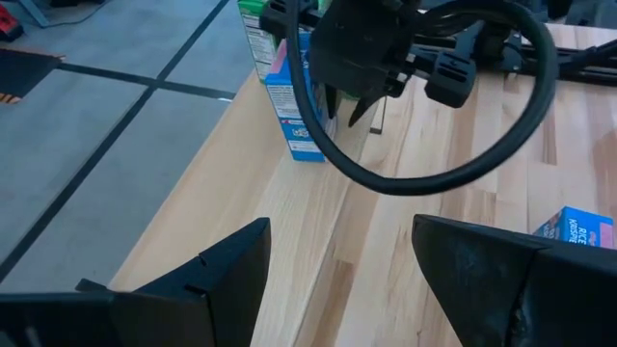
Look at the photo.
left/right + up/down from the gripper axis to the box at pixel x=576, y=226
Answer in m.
right by 0.270m / down by 0.106m
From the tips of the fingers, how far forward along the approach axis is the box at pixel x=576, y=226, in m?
around 0.193m
